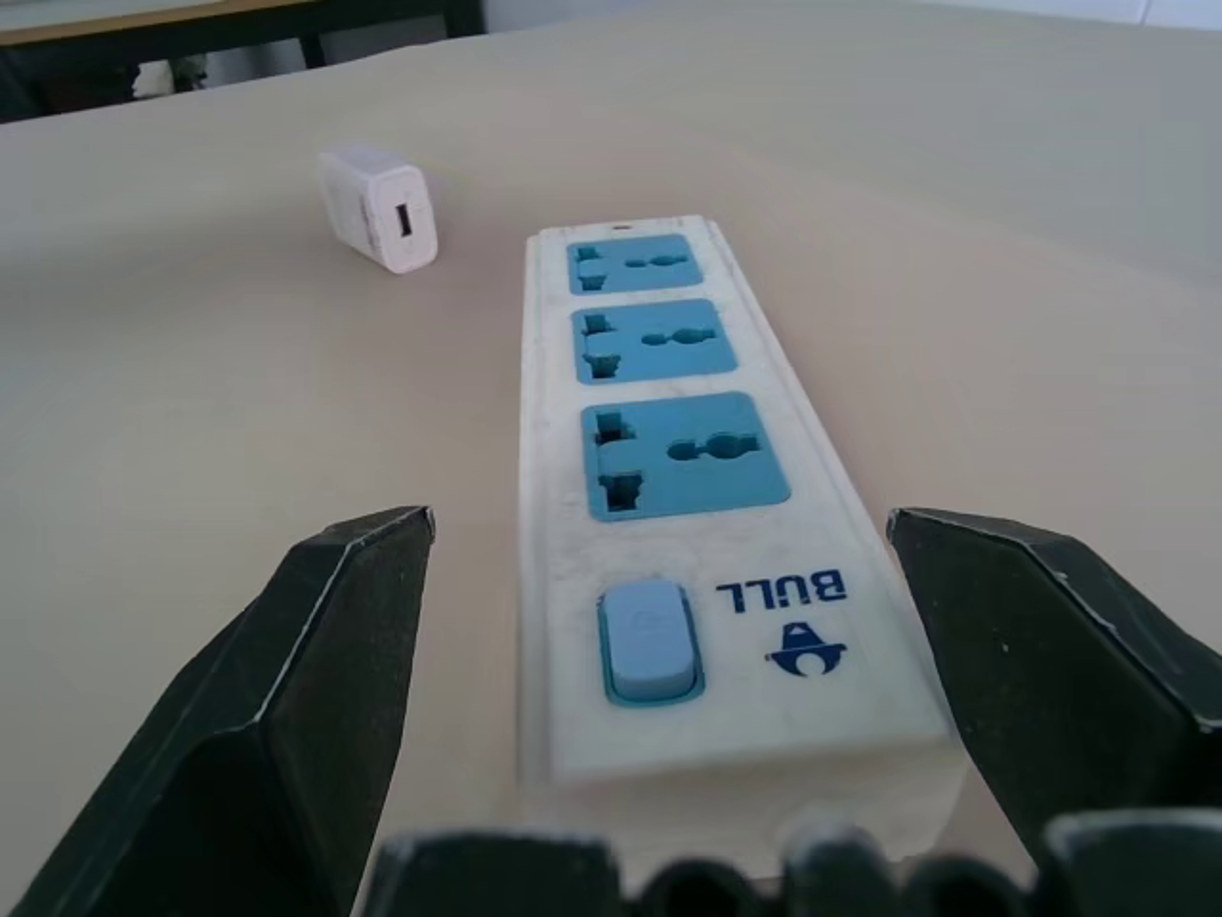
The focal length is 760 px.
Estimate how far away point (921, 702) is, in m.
0.091
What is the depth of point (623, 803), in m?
0.083
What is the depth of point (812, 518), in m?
0.118
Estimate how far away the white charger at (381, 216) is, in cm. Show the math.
Physical size ≈ 4.5 cm
Edge pixels: (368, 151), (392, 271)
Apparent size = √((392 - 368)² + (271 - 151)²) = 122 px
Depth = focal length × physical size / apparent size = 760 × 4.5 / 122 = 28.0 cm
